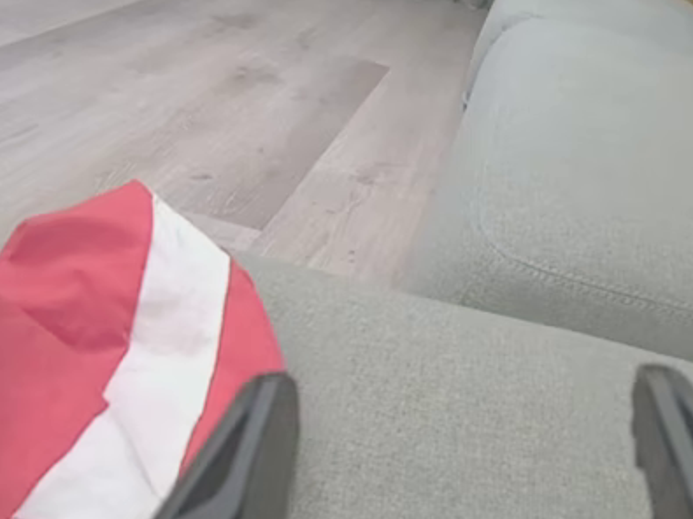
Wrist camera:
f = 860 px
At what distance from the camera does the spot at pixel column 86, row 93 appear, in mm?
~1761 millimetres.
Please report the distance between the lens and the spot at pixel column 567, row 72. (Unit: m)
~1.081 metres.
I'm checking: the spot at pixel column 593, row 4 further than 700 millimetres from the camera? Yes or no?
Yes.
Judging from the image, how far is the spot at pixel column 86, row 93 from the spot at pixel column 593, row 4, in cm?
~103.3 centimetres.
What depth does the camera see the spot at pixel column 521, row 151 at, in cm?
~80.7 centimetres.
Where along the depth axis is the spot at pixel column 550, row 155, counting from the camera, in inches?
~31.0 inches.
